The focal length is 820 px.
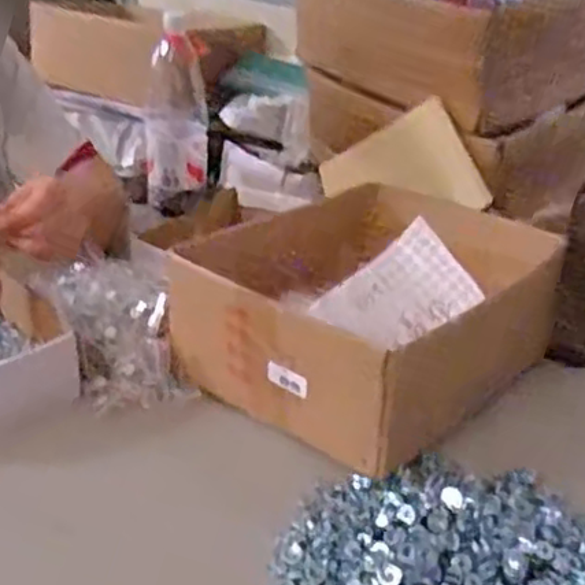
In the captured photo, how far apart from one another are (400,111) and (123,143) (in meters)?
0.55

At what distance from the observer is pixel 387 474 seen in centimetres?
63.5

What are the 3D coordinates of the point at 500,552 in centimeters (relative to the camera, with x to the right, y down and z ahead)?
(14.3, 17.9, 55.2)

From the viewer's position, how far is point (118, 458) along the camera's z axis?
0.74 metres

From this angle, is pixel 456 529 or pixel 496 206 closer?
pixel 456 529

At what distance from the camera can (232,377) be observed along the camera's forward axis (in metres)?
0.70

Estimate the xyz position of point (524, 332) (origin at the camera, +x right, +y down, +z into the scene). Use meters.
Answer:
(0.203, 0.035, 0.720)

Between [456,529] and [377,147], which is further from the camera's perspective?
[377,147]

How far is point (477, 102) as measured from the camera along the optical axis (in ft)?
2.75

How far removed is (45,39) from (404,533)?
1.14 m

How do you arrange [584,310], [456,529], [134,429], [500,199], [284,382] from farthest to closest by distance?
[500,199], [584,310], [134,429], [284,382], [456,529]

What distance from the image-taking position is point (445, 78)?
2.802 feet

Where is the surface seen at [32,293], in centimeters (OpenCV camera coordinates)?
(-23.9, 0.2, 75.8)

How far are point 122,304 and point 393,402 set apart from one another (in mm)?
285

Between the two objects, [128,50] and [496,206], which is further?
[128,50]

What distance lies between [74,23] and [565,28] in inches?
34.46

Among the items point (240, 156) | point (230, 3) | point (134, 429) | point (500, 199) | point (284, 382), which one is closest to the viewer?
point (284, 382)

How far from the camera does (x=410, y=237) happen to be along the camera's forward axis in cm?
77.4

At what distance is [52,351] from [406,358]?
0.29 meters

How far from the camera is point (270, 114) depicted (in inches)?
49.32

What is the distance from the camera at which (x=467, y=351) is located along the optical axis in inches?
25.72

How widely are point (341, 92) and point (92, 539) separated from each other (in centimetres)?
54.8

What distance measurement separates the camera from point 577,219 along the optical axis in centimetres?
79.5
